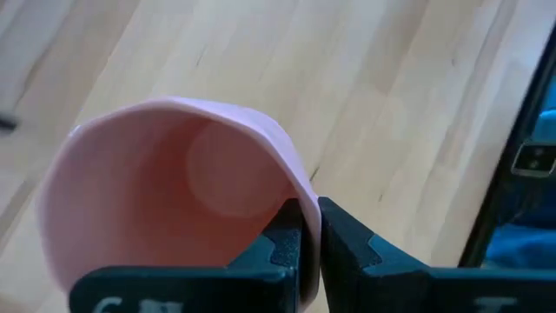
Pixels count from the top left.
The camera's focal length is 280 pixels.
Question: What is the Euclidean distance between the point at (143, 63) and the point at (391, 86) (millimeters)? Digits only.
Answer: 276

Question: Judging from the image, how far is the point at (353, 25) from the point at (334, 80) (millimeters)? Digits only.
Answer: 69

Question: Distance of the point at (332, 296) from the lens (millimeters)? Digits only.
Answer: 80

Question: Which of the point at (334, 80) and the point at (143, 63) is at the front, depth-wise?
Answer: point at (143, 63)

